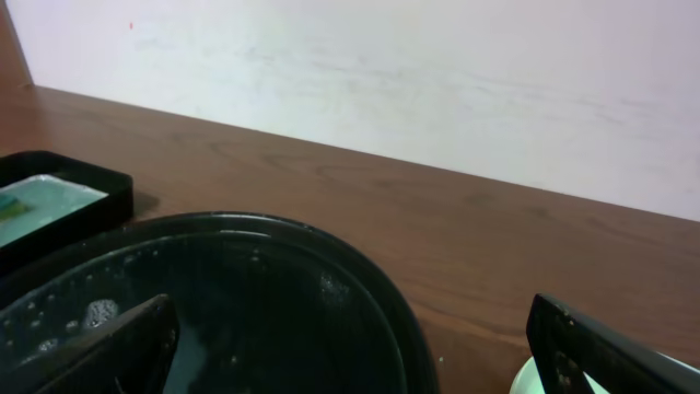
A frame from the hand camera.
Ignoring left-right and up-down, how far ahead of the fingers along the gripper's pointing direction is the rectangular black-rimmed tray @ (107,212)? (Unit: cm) approx. 26 cm
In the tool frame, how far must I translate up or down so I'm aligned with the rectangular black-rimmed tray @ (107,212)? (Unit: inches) down 4 in
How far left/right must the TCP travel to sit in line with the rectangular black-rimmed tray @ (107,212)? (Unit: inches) left 10 in
